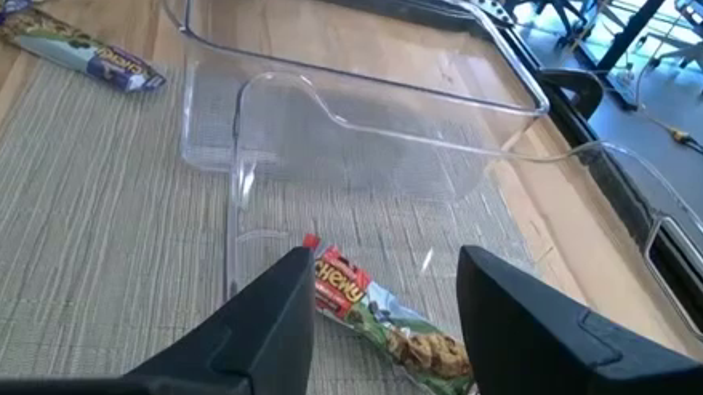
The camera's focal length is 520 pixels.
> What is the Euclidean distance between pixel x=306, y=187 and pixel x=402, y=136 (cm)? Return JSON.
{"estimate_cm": 7.6}
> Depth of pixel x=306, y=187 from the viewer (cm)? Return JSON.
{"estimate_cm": 36.2}
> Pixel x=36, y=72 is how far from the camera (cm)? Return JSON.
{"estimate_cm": 34.8}
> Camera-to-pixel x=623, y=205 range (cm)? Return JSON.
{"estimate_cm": 47.2}
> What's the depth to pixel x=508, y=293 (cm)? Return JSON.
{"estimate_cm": 8.2}
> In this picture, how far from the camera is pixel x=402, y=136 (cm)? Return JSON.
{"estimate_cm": 33.8}
